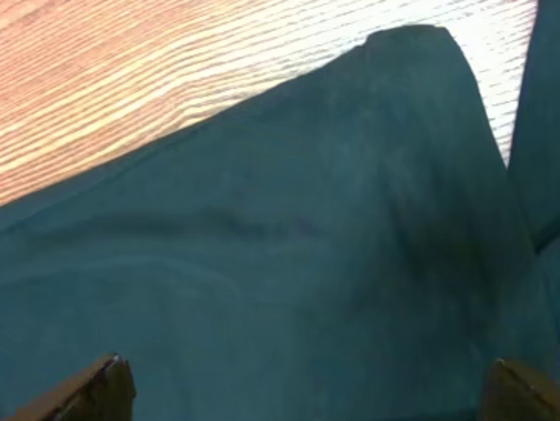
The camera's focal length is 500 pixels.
Comparing how far point 238,5 and point 516,28 are from the camera, the nearer is point 516,28.
Comparing how far point 220,137 and point 2,257 are from the camera, the nearer is point 220,137.
Comparing how far point 270,208 and point 31,143 are from the camera, the nearer is point 270,208.
From where the picture was taken, point 218,407 is about 28 cm away.
